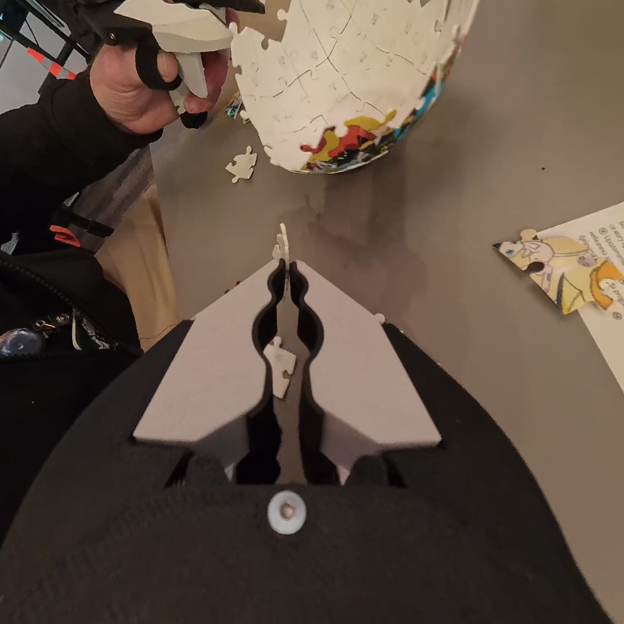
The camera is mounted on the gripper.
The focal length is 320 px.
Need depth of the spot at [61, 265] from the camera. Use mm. About 313 millimeters
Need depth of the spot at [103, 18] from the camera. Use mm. About 199 millimeters
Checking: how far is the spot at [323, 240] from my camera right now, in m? About 0.210 meters
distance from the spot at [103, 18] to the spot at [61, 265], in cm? About 22.8 centimeters
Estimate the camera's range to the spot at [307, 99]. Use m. About 0.179 meters
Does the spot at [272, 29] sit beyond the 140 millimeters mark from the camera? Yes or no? Yes
